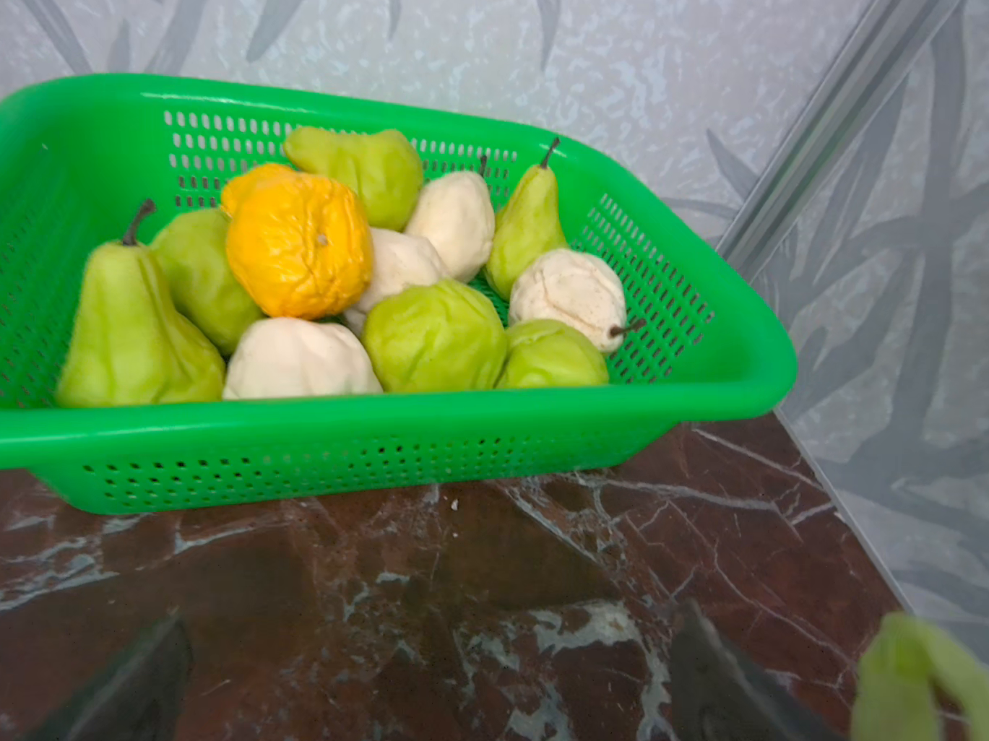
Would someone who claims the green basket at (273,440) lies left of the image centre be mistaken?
no
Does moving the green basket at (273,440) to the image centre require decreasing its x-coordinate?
no
